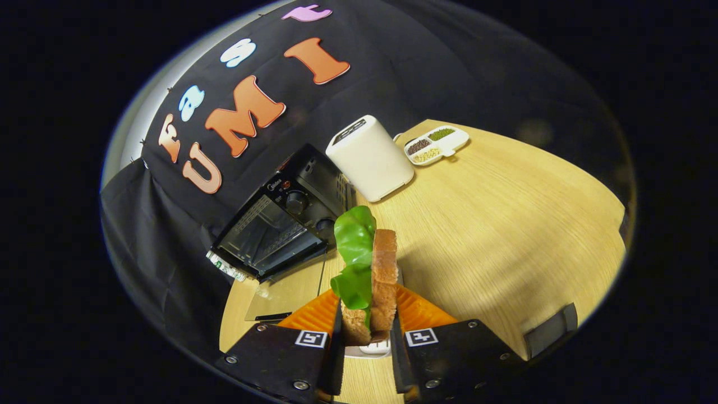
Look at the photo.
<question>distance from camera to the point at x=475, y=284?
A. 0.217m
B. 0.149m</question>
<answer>B</answer>
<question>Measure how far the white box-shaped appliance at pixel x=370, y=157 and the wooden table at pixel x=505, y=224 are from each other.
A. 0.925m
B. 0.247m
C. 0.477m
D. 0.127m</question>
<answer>B</answer>
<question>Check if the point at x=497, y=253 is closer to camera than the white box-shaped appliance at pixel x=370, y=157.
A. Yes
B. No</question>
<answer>A</answer>
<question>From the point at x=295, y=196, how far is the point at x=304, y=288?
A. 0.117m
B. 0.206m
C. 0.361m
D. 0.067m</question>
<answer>B</answer>
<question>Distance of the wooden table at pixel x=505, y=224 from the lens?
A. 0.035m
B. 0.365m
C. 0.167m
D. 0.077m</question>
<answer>C</answer>
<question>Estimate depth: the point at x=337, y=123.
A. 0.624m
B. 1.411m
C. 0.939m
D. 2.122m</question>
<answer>A</answer>
